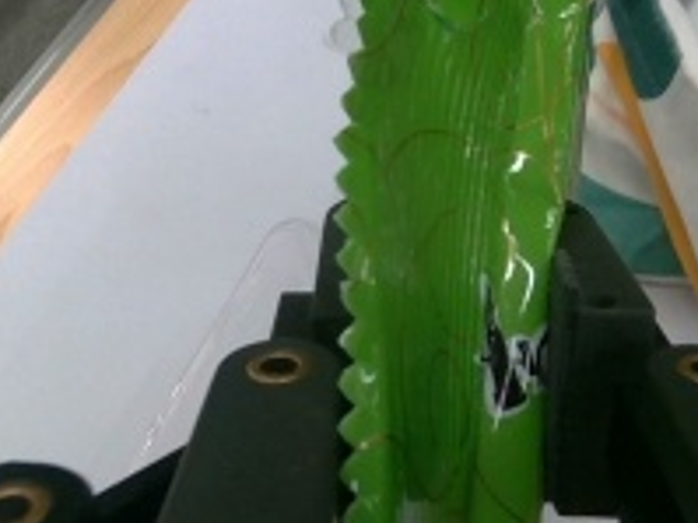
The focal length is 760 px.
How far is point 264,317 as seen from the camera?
0.355m

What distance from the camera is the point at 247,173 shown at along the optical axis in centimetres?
39.2

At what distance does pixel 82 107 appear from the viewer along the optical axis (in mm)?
448

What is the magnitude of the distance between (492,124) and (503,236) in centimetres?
1.3

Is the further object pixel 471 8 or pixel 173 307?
pixel 173 307

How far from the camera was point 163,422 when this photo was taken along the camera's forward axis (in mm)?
342

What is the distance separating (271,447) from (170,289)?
0.313 meters

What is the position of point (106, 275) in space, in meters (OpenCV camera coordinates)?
(-0.117, 0.007, 0.379)

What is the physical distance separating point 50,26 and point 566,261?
1.442 meters

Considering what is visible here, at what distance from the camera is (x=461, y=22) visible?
0.282ft

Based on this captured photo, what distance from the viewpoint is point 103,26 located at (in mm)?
477

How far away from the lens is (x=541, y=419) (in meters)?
0.087

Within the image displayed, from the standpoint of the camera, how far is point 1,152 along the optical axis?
17.52 inches

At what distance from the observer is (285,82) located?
0.413m

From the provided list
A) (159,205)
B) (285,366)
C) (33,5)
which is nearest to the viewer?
(285,366)

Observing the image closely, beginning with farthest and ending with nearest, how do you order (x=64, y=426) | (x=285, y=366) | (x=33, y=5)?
(x=33, y=5)
(x=64, y=426)
(x=285, y=366)

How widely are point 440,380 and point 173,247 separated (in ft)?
1.020

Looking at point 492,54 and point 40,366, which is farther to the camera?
point 40,366

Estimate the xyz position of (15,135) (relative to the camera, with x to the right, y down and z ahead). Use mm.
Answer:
(-190, -72, 449)

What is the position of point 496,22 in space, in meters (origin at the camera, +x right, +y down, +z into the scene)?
(0.017, -0.027, 0.087)

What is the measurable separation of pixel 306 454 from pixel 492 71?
48 millimetres

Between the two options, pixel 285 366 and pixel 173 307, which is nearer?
pixel 285 366

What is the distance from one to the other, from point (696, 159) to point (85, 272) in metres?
0.281
